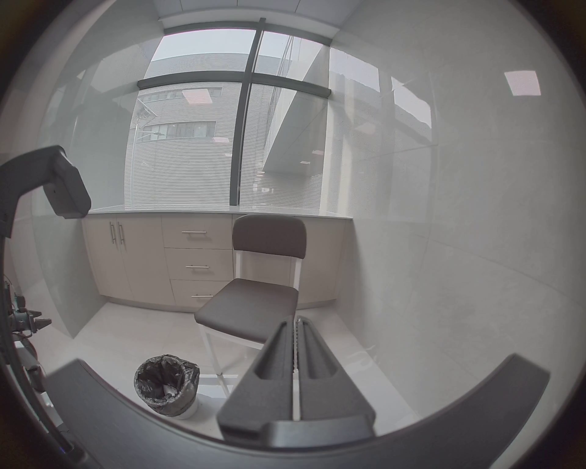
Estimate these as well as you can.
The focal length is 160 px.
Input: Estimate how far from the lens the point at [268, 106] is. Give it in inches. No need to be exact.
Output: 47 inches, roughly.
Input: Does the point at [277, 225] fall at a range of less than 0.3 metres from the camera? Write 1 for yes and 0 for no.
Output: 0
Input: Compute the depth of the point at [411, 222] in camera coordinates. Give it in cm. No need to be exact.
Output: About 62 centimetres.
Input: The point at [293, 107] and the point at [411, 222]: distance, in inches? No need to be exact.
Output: They're about 57 inches apart.
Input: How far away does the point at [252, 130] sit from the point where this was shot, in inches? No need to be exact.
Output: It's about 48 inches away.
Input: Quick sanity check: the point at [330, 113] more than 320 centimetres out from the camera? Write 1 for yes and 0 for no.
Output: 0
